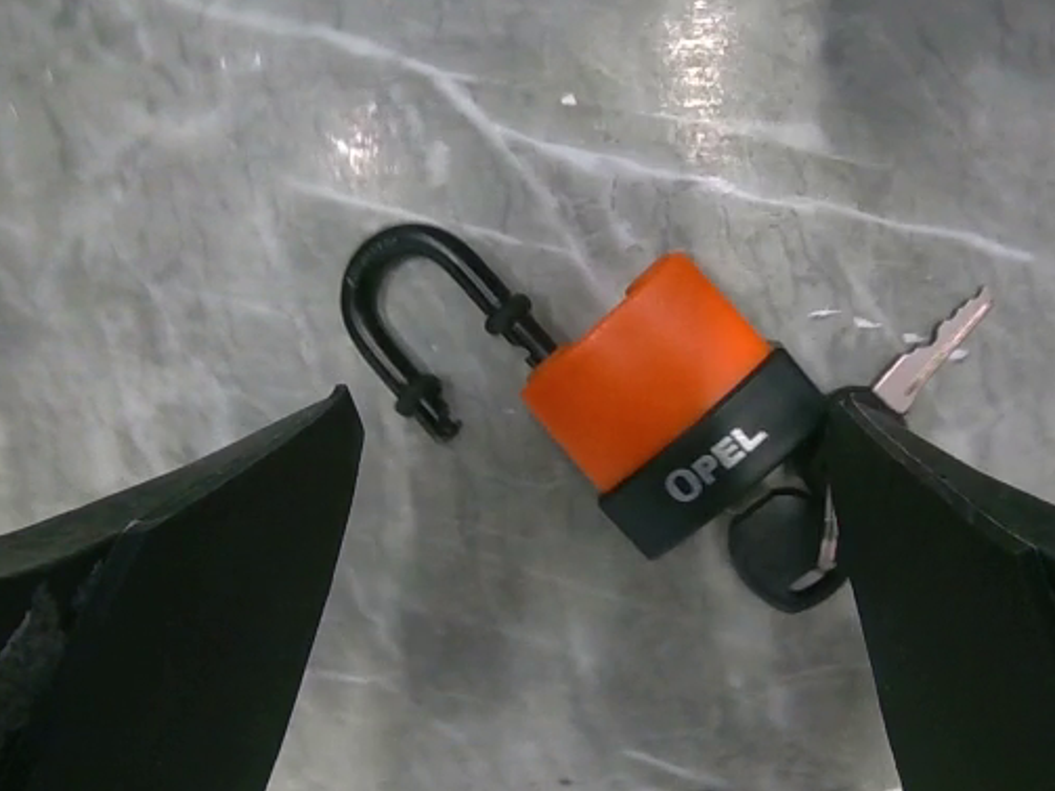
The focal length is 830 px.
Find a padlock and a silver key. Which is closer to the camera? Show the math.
Padlock: at (674, 408), depth ≈ 15.0 cm
Silver key: at (907, 376), depth ≈ 17.1 cm
Comparison: 15.0 < 17.1
Closer: padlock
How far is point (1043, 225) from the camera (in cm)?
16.7
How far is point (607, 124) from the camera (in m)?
0.165
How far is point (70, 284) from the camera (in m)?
0.170
